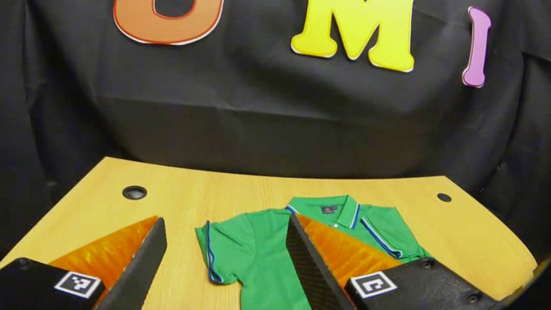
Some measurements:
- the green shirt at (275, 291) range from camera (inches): 12.8
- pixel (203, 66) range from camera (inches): 20.9
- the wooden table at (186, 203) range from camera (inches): 19.3
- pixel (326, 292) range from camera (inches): 3.5
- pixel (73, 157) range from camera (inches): 22.1
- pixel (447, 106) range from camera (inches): 25.8
